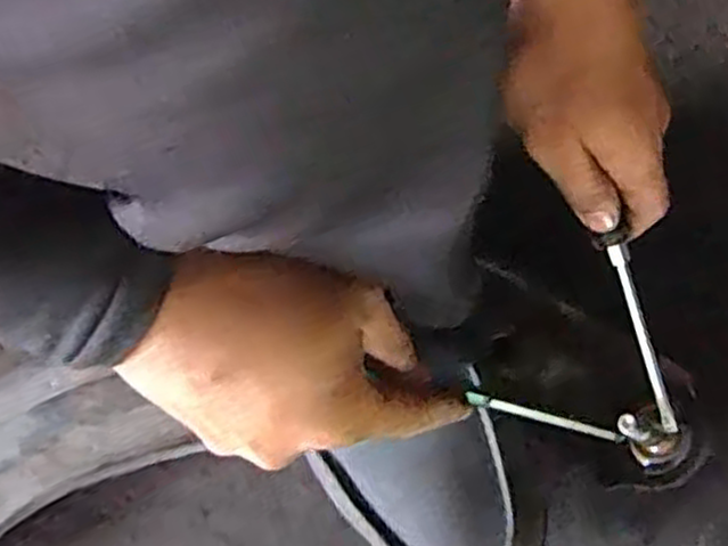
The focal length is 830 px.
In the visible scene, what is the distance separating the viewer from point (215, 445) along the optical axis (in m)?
0.378

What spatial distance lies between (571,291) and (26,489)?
341 millimetres

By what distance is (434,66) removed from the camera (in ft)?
0.521

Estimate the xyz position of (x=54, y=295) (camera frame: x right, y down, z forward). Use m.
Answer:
(-0.098, 0.006, 0.316)

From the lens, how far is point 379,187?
0.236m

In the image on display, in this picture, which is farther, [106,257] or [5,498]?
[5,498]

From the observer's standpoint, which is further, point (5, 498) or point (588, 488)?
point (5, 498)

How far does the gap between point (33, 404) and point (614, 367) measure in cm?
35.5

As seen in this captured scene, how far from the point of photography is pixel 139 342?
330 millimetres

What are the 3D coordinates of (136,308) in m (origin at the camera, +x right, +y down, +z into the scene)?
(-0.074, 0.011, 0.323)

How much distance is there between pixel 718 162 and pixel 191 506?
413 millimetres

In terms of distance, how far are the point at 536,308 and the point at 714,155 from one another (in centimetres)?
18.1

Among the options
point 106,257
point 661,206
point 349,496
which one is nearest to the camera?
point 106,257

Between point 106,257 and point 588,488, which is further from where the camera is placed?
point 588,488

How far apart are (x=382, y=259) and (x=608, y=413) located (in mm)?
239

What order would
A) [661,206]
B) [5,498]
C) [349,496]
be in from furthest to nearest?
[5,498] → [349,496] → [661,206]

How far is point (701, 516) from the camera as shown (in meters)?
0.476

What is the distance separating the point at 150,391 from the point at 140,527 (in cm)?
24.0

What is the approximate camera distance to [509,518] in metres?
0.445

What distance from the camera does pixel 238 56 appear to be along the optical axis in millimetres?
143

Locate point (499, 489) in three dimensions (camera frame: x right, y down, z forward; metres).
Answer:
(0.075, 0.115, 0.451)

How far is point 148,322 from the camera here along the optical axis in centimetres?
32.8

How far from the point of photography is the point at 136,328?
0.328 meters
